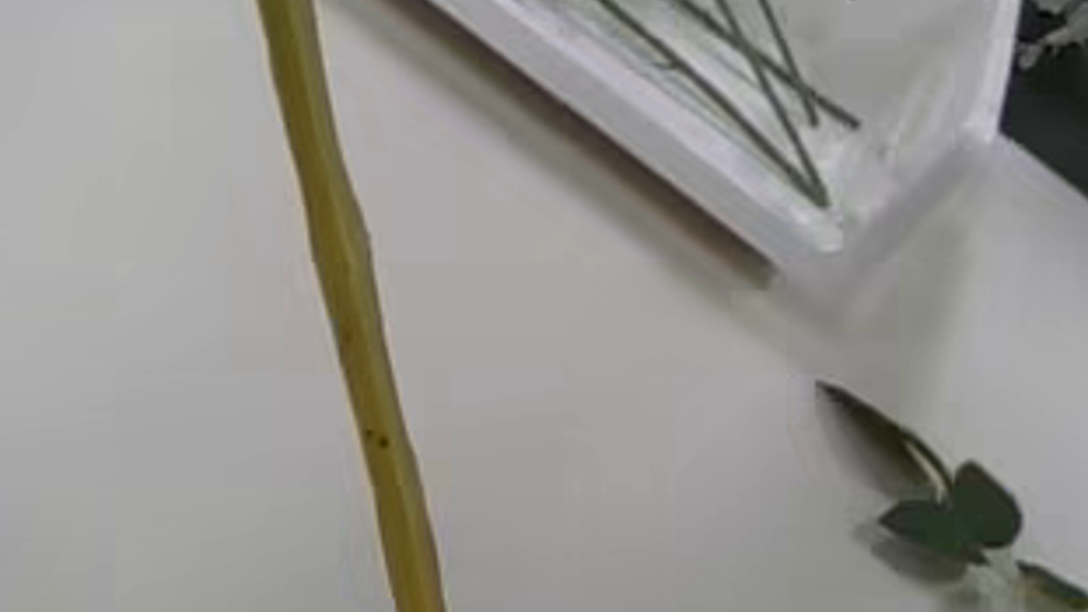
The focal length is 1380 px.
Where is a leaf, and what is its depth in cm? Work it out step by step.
Location: (977, 498)
Edge pixels: (951, 475), (1013, 537)
Size in the image = sqrt((1013 - 951)^2 + (537 - 475)^2) = 88 px
Physical size: about 3.6 cm
Depth = focal length * physical size / size in the image = 1380 * 3.6 / 88 = 56.5 cm
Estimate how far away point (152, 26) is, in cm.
55.2
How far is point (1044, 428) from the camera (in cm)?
69.9
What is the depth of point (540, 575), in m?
0.449
